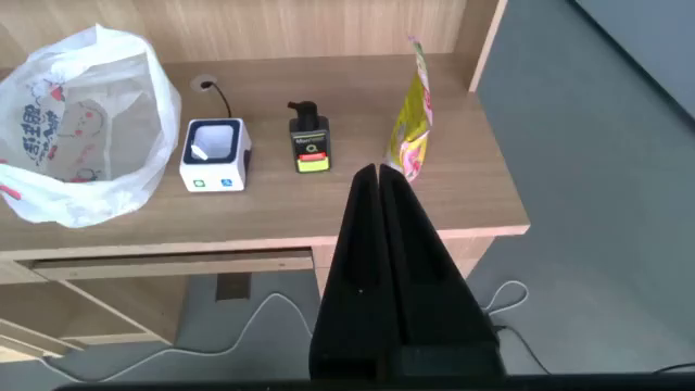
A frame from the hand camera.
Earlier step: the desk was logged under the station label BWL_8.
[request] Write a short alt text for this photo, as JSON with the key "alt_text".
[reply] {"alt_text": "A robot gripper above a wooden desk holding a plastic bag, a small boxy device, a pump bottle and a bright packet"}
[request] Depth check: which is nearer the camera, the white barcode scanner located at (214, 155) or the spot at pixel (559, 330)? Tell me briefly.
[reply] Should be the white barcode scanner located at (214, 155).
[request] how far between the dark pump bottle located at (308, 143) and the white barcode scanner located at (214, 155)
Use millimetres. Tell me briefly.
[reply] 157 millimeters or so.
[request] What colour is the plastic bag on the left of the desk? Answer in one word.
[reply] White
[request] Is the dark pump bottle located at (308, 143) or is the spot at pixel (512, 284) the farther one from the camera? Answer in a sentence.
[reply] That would be the spot at pixel (512, 284).
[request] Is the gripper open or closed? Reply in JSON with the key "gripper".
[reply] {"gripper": "closed"}
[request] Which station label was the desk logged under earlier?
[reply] BWL_8
